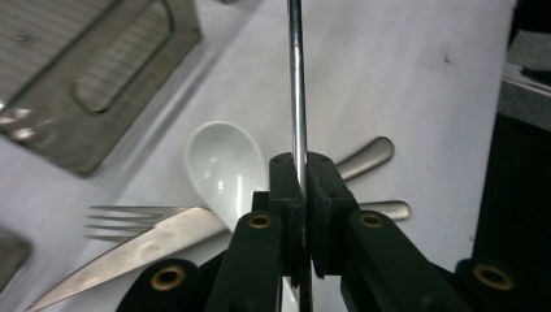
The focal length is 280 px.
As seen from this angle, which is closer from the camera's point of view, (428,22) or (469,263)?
(469,263)

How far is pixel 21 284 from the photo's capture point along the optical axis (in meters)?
0.16

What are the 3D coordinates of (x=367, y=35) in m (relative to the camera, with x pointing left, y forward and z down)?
(-0.080, 0.247, -0.106)

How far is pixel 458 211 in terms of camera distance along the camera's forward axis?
0.18m

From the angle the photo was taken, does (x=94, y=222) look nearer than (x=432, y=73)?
Yes

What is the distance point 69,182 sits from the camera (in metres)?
0.19

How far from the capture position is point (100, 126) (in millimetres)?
174

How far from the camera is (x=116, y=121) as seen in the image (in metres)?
0.19

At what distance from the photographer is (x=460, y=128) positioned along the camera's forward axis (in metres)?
0.21

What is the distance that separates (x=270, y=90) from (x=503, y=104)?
1.12 metres

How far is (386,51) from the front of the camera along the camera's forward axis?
0.24 meters

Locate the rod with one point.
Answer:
(296, 98)

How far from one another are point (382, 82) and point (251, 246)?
20.4 cm

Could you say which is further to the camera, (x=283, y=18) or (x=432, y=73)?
(x=283, y=18)

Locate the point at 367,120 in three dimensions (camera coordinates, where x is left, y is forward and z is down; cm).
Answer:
(-6.9, 21.2, -2.7)

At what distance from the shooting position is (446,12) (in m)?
0.26

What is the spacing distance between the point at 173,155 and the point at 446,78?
223 mm

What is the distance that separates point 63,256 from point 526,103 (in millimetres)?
1328
